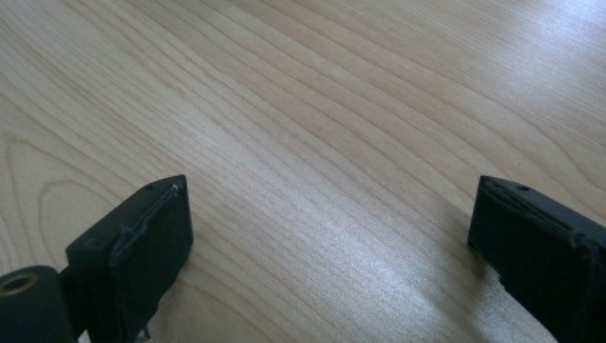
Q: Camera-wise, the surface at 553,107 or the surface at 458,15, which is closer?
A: surface at 553,107
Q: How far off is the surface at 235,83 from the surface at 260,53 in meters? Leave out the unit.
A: 0.020
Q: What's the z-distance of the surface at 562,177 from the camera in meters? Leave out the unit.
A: 0.109
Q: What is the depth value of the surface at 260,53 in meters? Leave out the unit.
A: 0.138
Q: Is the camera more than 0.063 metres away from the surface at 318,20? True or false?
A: True
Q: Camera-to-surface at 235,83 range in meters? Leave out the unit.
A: 0.130
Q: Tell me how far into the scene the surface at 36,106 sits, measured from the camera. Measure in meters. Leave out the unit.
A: 0.125
